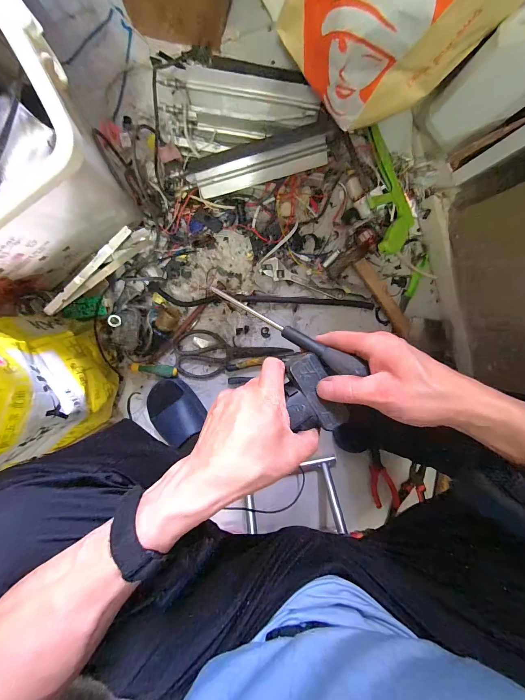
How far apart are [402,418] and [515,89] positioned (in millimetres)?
490

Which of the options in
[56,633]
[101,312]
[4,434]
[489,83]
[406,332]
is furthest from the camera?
[406,332]

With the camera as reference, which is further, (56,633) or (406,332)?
(406,332)

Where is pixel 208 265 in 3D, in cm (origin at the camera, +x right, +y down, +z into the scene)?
(-11.9, -18.7, 64.4)

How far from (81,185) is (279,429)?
0.507m

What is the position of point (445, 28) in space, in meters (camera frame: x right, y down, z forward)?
(0.225, -0.394, 0.357)

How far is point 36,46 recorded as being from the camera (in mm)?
313

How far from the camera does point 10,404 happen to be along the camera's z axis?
1.155ft

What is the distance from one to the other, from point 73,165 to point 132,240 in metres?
0.282

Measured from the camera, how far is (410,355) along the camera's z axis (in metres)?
0.241

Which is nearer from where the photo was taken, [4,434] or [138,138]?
[4,434]

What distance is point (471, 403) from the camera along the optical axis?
0.227 metres

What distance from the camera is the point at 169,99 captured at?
1.947ft

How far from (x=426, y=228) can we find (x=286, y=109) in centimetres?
37.5

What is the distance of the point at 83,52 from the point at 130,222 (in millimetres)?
352

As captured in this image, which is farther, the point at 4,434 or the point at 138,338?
the point at 138,338

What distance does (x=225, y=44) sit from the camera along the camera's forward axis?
58.2 centimetres

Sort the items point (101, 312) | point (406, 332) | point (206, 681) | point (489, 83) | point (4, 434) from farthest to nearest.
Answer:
1. point (406, 332)
2. point (101, 312)
3. point (489, 83)
4. point (4, 434)
5. point (206, 681)

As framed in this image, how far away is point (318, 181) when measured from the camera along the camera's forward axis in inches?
23.94

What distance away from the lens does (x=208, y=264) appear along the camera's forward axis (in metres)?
0.644

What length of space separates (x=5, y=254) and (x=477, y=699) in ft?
2.130

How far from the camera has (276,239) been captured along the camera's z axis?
628 millimetres

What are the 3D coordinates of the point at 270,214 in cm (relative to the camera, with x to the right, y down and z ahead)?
(1.8, -28.5, 61.1)
